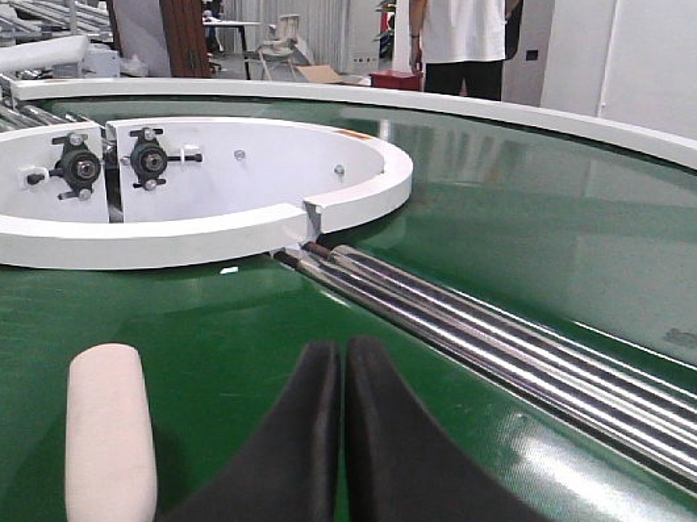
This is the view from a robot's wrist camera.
### What distance is the spot at pixel <650, 509> from the camera at?
about 357 millimetres

### Which is closer to the camera if you compare the spot at pixel <67, 45> and the spot at pixel <286, 397>?
the spot at pixel <286, 397>

### What depth does the camera see the spot at pixel <355, 282> at?
about 609 millimetres

### Distance from camera to the spot at pixel <668, 237>: does it exceed 380 millimetres? Reply YES or NO.
YES

### Which of the spot at pixel <125, 182> or the spot at pixel <178, 421> is the shorter distance from the camera?
the spot at pixel <178, 421>

### Could you work out the distance between the spot at pixel <286, 397> and the spot at pixel <67, 45>?
about 1943 millimetres

### How far is it from the spot at pixel <355, 282> over to the spot at pixel <668, 237>?
about 394 millimetres

